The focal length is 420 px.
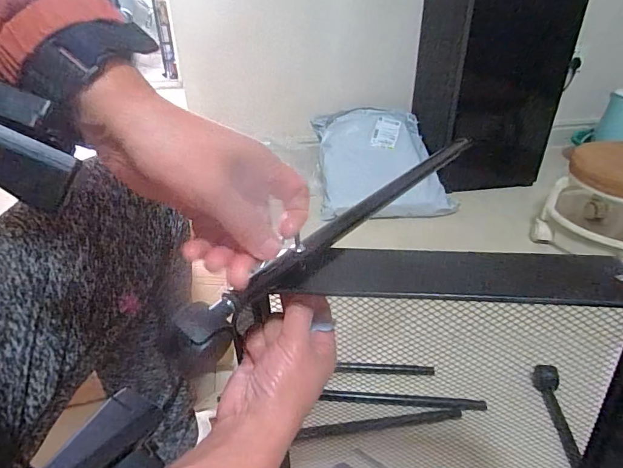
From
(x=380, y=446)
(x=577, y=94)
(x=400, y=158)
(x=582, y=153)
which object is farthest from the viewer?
(x=577, y=94)

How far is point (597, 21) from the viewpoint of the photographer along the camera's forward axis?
1.666m

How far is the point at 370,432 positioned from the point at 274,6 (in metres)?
1.418

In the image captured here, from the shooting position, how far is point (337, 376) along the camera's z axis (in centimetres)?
71.7

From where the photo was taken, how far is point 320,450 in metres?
0.605

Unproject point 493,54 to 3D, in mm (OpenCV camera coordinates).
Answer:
(653, -644, 1522)

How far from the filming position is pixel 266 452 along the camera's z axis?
0.783 feet

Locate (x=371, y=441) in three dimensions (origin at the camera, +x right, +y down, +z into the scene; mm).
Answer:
(88, 305, 624)

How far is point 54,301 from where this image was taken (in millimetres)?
339

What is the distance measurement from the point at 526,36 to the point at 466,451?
1.360 meters

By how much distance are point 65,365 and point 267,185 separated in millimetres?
243

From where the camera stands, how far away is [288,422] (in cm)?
25.2

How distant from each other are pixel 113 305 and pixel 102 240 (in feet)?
0.185

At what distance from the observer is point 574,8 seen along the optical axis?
1.283 metres

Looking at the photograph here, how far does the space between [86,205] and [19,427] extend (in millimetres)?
179

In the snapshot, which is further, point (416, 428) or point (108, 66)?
point (416, 428)

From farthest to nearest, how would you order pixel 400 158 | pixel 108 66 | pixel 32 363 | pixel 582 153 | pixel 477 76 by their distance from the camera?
pixel 477 76, pixel 400 158, pixel 582 153, pixel 32 363, pixel 108 66

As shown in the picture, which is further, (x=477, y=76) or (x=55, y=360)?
(x=477, y=76)

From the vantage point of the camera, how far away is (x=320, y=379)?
0.281 metres

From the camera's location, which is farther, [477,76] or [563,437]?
[477,76]

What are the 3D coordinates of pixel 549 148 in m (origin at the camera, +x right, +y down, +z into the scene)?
(0.928, -0.332, 1.657)

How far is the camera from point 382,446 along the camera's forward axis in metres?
0.618

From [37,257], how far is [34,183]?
167 millimetres
